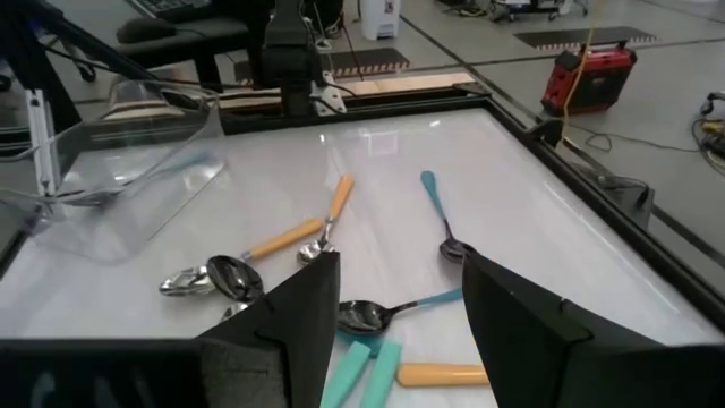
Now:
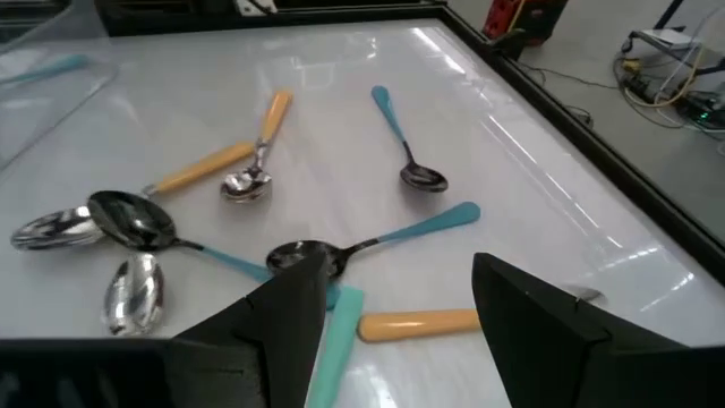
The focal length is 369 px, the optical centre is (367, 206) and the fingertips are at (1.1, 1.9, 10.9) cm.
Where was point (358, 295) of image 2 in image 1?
[397, 346]
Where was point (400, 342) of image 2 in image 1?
[430, 389]
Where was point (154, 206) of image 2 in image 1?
[250, 269]
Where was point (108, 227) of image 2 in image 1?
[219, 283]
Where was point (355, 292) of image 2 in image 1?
[395, 344]
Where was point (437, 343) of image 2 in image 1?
[461, 393]
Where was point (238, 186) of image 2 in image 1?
[310, 255]
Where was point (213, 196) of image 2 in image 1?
[291, 261]
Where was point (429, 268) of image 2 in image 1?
[459, 328]
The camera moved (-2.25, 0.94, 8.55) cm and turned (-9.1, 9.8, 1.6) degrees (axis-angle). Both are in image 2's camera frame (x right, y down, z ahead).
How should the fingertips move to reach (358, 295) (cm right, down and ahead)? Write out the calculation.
Match in image 1: (397, 346)
Lens distortion: small
Without the rotation = (397, 346) rotated by (9.1, -9.8, -1.6) degrees = (337, 282)
Disparity in x = 337 - 358 = -21 px
Pixels from centre = 337 - 367 = -30 px
Depth = (focal length · move right - pixels from centre · move ahead) / disparity = (369 · (-2.25) - (-30) · 8.55) / (-21) = (-830.25 - (-256.5)) / (-21) = -573.75 / (-21) = 27.3 cm
Right of the camera = (x - centre x) · depth / focal length = (358 - 367) · 27.3 / 369 = -0.7 cm
Down from the camera = (y - centre y) · depth / focal length = (295 - 206) · 27.3 / 369 = 6.6 cm
From the fingertips = (right, down, depth) - fingertips = (-0.7, 6.6, 27.3) - (1.1, 1.9, 10.9) = (-1.8, 4.7, 16.4) cm
Would closing now pinch that exact spot? no
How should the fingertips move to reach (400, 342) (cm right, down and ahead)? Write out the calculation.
Match in image 1: (430, 389)
Lens distortion: small
Without the rotation = (430, 389) rotated by (9.1, -9.8, -1.6) degrees = (368, 318)
Disparity in x = 368 - 400 = -32 px
Pixels from centre = 368 - 367 = 1 px
Depth = (focal length · move right - pixels from centre · move ahead) / disparity = (369 · (-2.25) - 1 · 8.55) / (-32) = (-830.25 - 8.55) / (-32) = -838.8 / (-32) = 26.2 cm
Right of the camera ≈ 2.4 cm
Down from the camera ≈ 9.8 cm
From the fingertips = (right, down, depth) - fingertips = (2.4, 9.8, 26.2) - (1.1, 1.9, 10.9) = (1.3, 7.9, 15.3) cm
Would closing now pinch that exact spot? no
